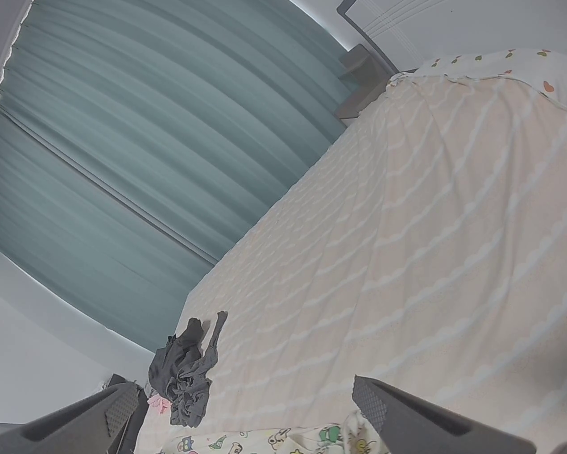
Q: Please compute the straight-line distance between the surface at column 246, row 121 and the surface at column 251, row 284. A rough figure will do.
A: 1.1 m
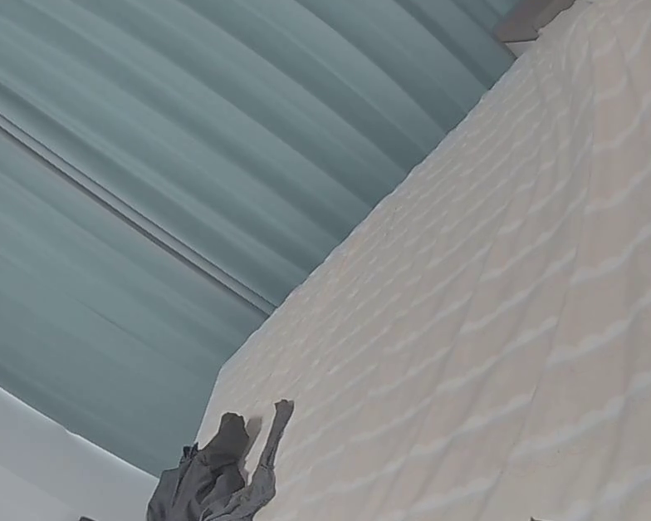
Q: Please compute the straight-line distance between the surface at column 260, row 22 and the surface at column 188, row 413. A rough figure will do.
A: 1.9 m
